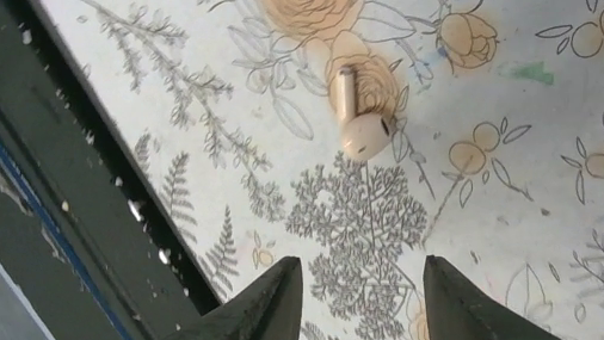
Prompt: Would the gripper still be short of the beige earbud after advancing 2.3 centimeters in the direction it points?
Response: Yes

